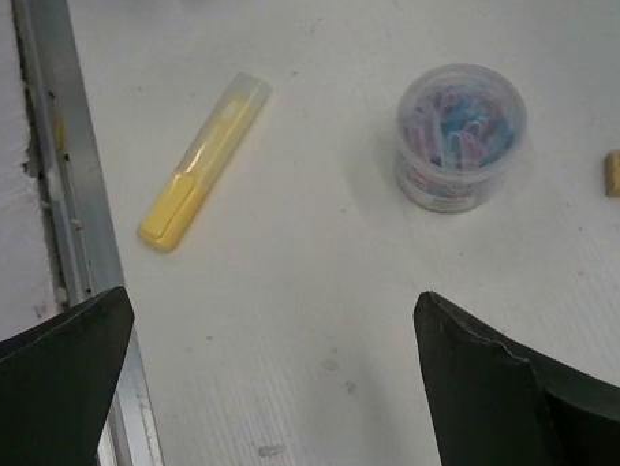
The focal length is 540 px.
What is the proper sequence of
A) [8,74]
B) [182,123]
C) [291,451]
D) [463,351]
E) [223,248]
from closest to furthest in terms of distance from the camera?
1. [463,351]
2. [291,451]
3. [223,248]
4. [182,123]
5. [8,74]

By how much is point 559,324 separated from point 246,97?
0.213 m

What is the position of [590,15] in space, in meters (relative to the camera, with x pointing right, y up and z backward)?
(0.163, 0.126, -0.316)

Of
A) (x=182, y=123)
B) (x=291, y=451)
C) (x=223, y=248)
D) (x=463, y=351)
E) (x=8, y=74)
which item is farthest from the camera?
(x=8, y=74)

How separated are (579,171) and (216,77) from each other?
0.221m

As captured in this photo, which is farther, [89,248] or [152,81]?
[152,81]

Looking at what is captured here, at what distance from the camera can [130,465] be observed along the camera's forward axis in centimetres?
28.0

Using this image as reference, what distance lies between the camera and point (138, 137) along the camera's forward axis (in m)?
0.336

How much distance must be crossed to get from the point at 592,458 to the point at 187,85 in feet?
1.062

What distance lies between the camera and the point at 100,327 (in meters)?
0.128

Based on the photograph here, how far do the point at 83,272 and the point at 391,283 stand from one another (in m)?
0.182

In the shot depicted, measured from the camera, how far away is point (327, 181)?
1.015 feet

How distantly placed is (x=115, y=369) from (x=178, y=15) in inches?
11.39

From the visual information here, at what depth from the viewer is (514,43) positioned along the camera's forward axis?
1.044ft

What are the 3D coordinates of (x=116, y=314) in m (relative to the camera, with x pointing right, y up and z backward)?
(-0.051, -0.022, -0.140)

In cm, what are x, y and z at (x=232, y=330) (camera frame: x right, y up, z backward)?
(-4.2, -5.3, -29.1)

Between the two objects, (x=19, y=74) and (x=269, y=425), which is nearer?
(x=269, y=425)

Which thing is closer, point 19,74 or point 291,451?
point 291,451

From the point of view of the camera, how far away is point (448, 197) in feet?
0.891

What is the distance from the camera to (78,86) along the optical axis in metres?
0.360

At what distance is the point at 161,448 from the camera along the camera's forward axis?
0.278 metres

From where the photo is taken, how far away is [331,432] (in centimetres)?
26.9

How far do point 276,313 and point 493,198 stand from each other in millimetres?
133
